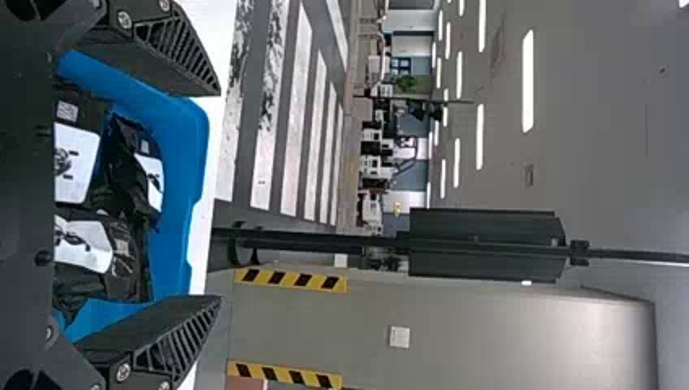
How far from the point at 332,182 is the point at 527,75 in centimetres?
330.9

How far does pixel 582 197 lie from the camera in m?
3.081

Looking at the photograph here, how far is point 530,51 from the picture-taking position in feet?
14.313

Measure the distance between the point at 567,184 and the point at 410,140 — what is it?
5071mm

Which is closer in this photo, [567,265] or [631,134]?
[631,134]

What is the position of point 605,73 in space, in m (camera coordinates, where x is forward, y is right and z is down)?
(2.859, 2.087, -0.978)

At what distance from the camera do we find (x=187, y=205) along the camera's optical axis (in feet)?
1.491

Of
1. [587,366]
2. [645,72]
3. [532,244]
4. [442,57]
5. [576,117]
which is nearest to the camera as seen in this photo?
[532,244]

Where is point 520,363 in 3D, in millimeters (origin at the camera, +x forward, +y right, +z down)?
(2180, 1063, 1059)

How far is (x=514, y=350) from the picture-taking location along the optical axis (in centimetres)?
219.5

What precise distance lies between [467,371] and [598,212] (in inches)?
66.87

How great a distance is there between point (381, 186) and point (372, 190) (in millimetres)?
223

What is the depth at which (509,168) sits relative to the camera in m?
5.031

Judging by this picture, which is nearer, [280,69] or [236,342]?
[236,342]

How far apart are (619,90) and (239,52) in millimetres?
2814

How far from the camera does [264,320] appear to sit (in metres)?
2.422

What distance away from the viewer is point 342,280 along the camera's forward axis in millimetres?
2394

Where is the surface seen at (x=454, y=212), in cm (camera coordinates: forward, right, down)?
(175.3, 51.7, 9.3)

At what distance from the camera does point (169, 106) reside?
16.62 inches

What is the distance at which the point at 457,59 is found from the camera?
728.0 cm

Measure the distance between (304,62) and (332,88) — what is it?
1653 mm

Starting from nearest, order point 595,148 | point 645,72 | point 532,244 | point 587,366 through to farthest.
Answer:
point 532,244
point 587,366
point 645,72
point 595,148

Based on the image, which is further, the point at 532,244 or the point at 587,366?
the point at 587,366
